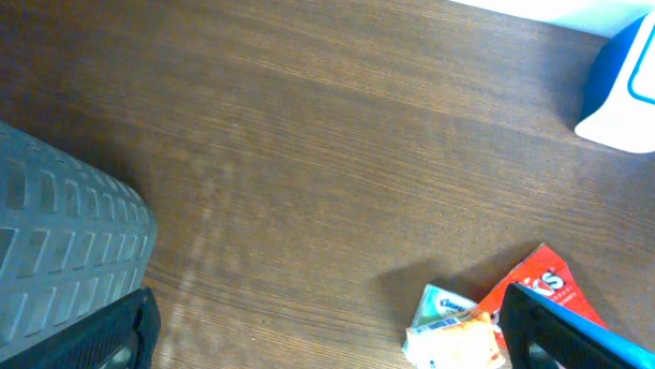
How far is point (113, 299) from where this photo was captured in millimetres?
304

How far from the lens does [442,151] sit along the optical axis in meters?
0.400

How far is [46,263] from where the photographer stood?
8.23 inches

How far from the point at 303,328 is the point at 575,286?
283mm

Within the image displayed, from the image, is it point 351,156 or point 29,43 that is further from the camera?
point 29,43

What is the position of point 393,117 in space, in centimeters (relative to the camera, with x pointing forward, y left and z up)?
(40.9, -7.8, 7.9)

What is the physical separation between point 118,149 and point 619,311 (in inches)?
22.99

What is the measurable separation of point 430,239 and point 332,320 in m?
0.136

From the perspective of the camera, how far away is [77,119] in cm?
41.3

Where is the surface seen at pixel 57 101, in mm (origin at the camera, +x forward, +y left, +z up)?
(418, 324, 100)

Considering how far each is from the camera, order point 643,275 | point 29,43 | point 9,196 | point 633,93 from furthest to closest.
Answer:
point 29,43, point 643,275, point 633,93, point 9,196

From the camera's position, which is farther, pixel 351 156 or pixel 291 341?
pixel 351 156

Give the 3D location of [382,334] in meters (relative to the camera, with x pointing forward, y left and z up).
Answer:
(0.364, -0.057, -0.157)

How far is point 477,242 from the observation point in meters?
0.380

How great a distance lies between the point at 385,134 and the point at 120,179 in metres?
0.309

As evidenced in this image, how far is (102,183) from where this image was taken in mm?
278

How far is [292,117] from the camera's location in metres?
0.410

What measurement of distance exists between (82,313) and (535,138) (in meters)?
0.473

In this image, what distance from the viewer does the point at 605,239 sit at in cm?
37.9

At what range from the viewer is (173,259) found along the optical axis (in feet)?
1.250

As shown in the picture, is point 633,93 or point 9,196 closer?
point 9,196

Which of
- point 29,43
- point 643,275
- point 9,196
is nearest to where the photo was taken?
point 9,196

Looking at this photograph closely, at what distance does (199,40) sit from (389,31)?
0.236 m
